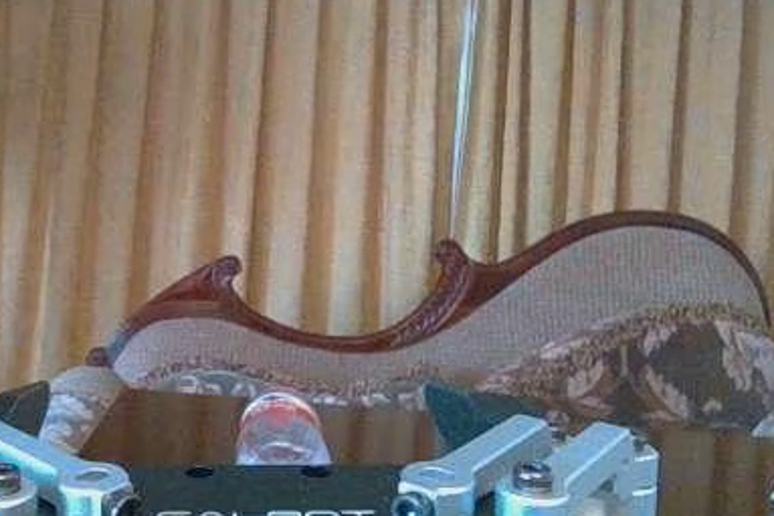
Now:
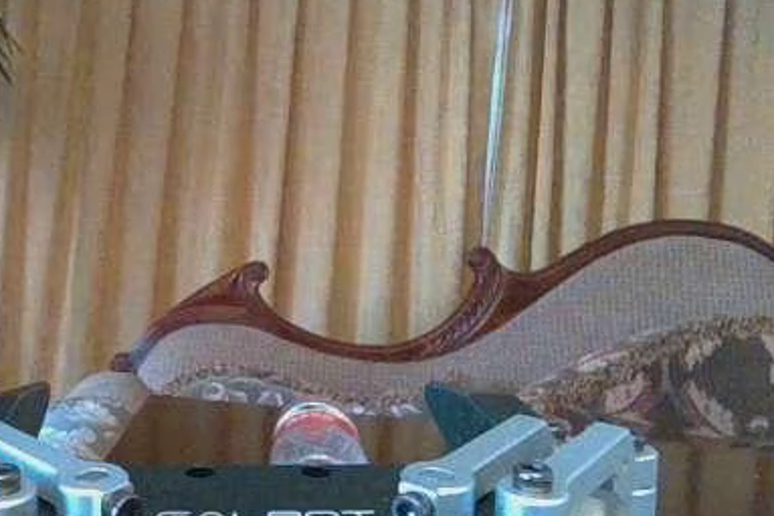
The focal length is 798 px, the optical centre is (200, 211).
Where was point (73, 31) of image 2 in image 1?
[46, 28]
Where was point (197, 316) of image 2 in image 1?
[171, 311]
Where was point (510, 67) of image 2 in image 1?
[476, 63]
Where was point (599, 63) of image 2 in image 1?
[562, 58]
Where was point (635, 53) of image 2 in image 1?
[597, 48]
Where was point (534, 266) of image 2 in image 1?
[500, 257]
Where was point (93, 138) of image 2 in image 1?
[67, 135]
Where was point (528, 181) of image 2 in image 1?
[495, 174]
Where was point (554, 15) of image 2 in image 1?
[519, 11]
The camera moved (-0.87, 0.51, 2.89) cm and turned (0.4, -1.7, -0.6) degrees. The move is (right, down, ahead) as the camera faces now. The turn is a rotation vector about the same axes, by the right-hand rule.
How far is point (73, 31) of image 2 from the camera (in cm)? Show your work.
Match in image 1: (46, 28)
Lens distortion: small
Without the rotation = (46, 28) rotated by (-0.4, 1.7, 0.6) degrees = (73, 33)
Parallax in y = 33 − 31 = 2 px, too small to triangulate
Depth ≈ 257.2 cm
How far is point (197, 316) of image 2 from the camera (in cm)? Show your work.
Match in image 1: (171, 311)
Lens distortion: small
Without the rotation = (171, 311) rotated by (-0.4, 1.7, 0.6) degrees = (194, 316)
Parallax in x = 194 − 197 = -3 px, too small to triangulate
Depth ≈ 199.6 cm
